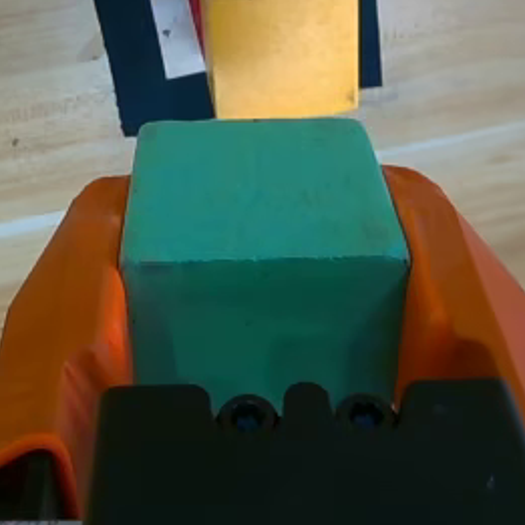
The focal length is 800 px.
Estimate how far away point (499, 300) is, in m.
0.102
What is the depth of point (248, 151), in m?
0.128
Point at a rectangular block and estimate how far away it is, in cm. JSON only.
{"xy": [280, 39], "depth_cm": 21.1}
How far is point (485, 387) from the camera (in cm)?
8.1
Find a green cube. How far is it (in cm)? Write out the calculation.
Position in the image: (262, 238)
Endpoints: (123, 266), (409, 261)
Span in pixels = √((409 - 123)² + (266 - 261)²) = 286 px
Actual span ≈ 4.0 cm
Depth = focal length · actual span / span in pixels = 800 · 4.0 / 286 = 11.2 cm
